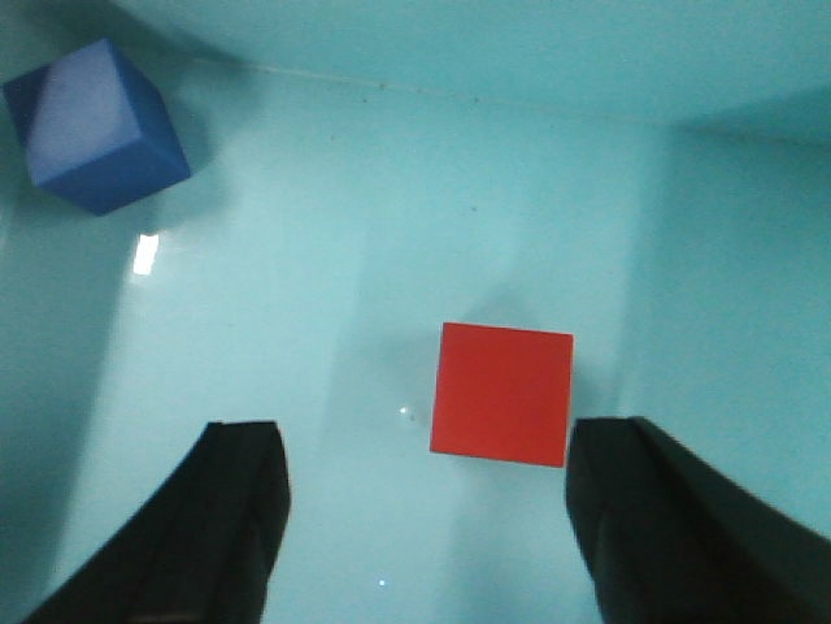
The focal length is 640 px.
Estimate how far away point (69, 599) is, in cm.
7.3
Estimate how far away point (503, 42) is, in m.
0.188
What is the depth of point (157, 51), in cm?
23.1
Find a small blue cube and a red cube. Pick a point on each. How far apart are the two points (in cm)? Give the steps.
Small blue cube: pixel (96, 135), depth ~ 19.3 cm
Red cube: pixel (503, 384), depth ~ 16.8 cm
Gap in the image plane ~ 13.8 cm
Depth gap = 19.3 - 16.8 = 2.5 cm
Straight-line distance = sqrt(gap in the image plane**2 + depth gap**2) = sqrt(13.8**2 + 2.5**2) = 14.0 cm
